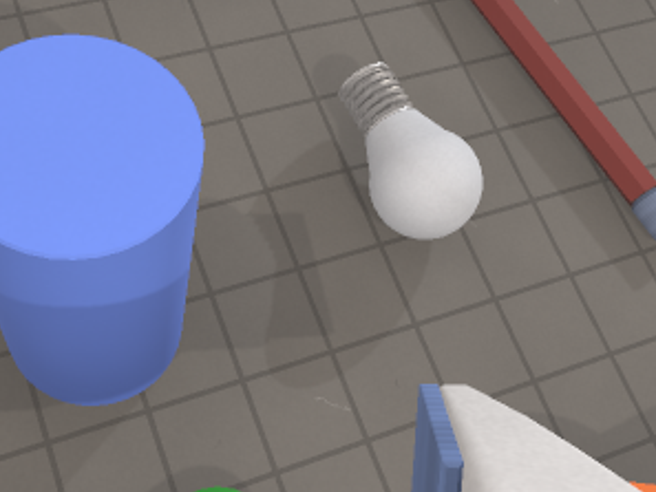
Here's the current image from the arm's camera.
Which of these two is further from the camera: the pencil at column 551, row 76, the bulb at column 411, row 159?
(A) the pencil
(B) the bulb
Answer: (A)
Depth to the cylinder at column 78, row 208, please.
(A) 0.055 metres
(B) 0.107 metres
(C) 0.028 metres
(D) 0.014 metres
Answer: (B)
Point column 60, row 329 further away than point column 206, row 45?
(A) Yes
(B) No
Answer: (B)
